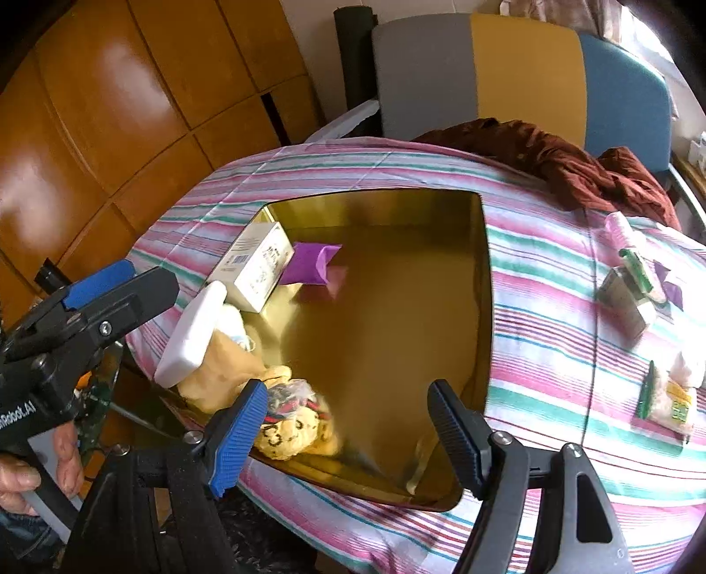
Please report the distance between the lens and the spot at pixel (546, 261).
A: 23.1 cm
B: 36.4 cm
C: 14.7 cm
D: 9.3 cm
A: 23.1 cm
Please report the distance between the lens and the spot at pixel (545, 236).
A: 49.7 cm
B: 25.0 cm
B: 25.0 cm
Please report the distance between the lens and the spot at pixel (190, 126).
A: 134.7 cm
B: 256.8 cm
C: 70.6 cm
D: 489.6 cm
C: 70.6 cm
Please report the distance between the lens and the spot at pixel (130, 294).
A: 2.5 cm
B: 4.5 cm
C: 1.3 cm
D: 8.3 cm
D: 8.3 cm
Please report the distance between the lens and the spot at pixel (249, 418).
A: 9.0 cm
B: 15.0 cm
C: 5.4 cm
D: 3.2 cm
A: 9.0 cm
